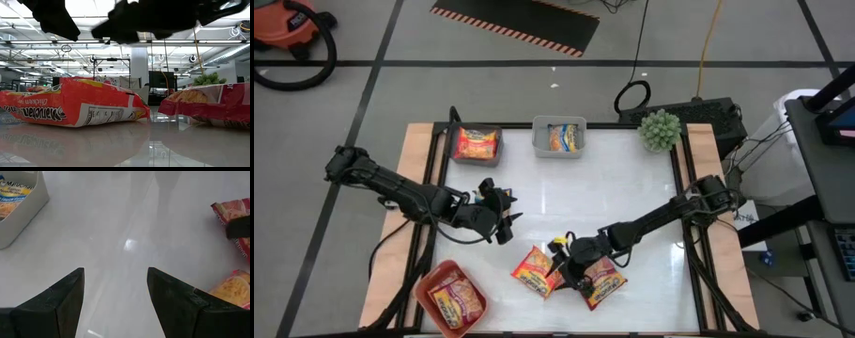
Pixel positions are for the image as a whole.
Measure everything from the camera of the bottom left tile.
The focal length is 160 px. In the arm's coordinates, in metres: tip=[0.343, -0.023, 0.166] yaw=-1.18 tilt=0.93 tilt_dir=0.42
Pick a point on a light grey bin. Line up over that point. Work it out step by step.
Light grey bin: at (22, 209)
Where the gripper would land: (113, 320)
Error right in the picture ~ -0.179 m
Error up in the picture ~ 0.201 m
Picture right, in the arm's axes = (cos(yaw), sin(yaw)) = (cos(-1.18), sin(-1.18)) = (0.381, -0.925)
Picture up, in the arm's axes = (-sin(yaw), cos(yaw)) = (0.925, 0.381)
Move = error right * picture right + error up * picture up = -0.179 * (0.381, -0.925) + 0.201 * (0.925, 0.381) = (0.118, 0.242) m
Target = tip + move = (0.343, -0.023) + (0.118, 0.242) = (0.461, 0.219) m
Distance to move = sqrt(0.118**2 + 0.242**2) = 0.269 m
Lined up before moving (within 0.02 m)? 0.269 >= 0.02, so no
